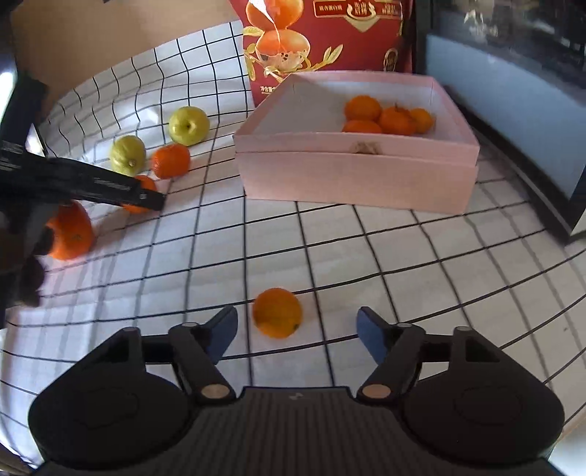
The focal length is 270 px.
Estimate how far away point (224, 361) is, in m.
0.16
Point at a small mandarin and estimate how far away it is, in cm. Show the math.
Pixel: (277, 312)
Edges: (277, 287), (277, 339)
Size in pixels = 339 - 287 = 52 px
Real size ≈ 3.0 cm
Depth = focal length · real size / size in pixels = 270 · 3.0 / 52 = 15.6 cm
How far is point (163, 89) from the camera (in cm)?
36.4
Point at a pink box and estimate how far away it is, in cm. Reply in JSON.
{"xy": [356, 175], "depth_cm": 20.3}
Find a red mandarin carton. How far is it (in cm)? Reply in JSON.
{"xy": [325, 40], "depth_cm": 28.1}
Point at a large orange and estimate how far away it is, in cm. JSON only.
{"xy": [70, 233], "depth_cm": 20.8}
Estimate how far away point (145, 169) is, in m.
0.34
